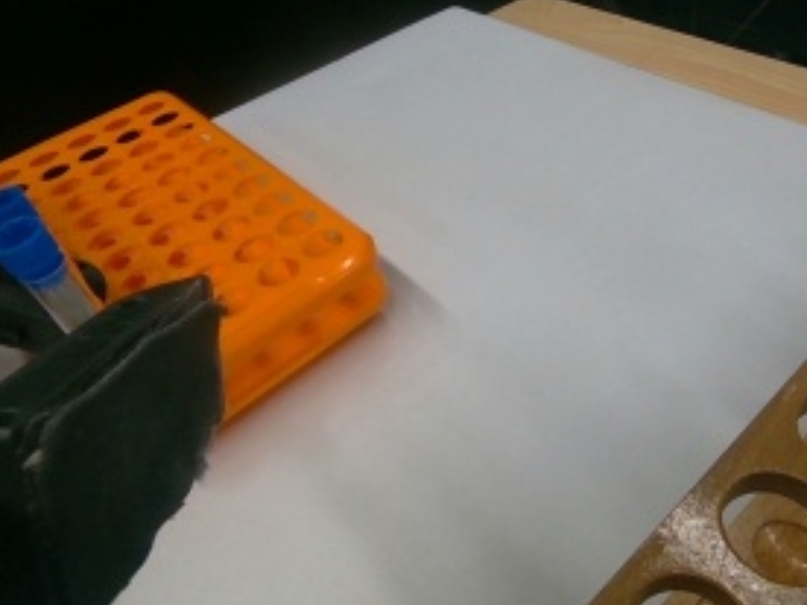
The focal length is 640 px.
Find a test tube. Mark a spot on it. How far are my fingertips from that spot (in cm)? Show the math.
Where the fingertips would meet: pixel (514, 302), depth: about 11.2 cm
Test tube: pixel (24, 246), depth: about 18.3 cm
Ahead = object depth - fingertip depth = 18.3 - 11.2 = 7.1 cm
Right of the fingertips: about -13.6 cm
Down from the fingertips: about -1.2 cm
Total distance = sqrt(ahead^2 + right^2 + down^2) = sqrt(7.1^2 + (-13.6)^2 + (-1.2)^2) = 15.4 cm
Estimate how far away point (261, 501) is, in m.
0.24
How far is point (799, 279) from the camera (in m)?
0.28
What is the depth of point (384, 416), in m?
0.26
